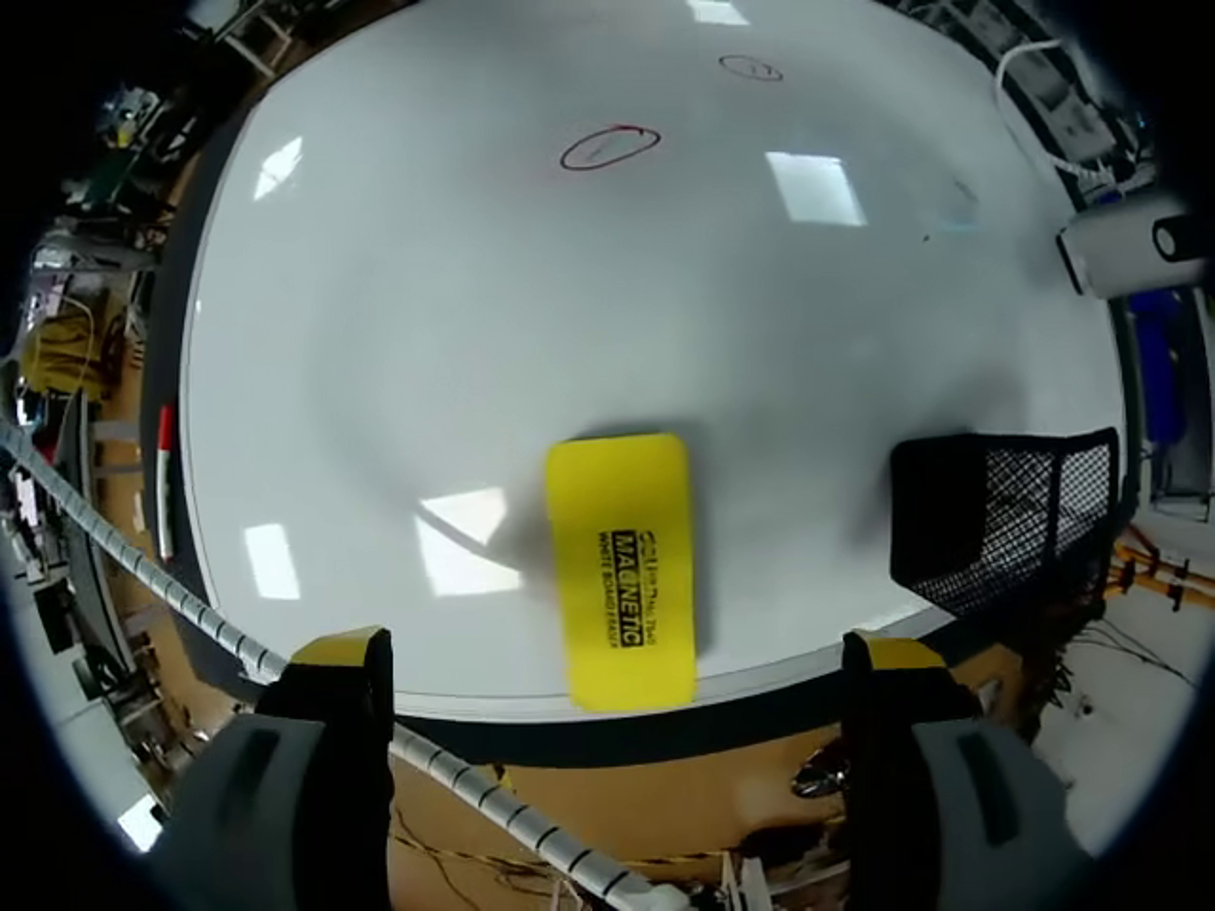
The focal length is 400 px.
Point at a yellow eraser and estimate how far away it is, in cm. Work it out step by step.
Pixel: (617, 492)
Edges: (558, 578), (692, 569)
Apparent span = sqrt((692 - 558)^2 + (578 - 569)^2) = 134 px
True span ≈ 4.8 cm
Depth = focal length * true span / apparent span = 400 * 4.8 / 134 = 14.3 cm
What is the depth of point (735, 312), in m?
0.155
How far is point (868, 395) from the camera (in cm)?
15.6
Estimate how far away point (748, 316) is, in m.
0.155
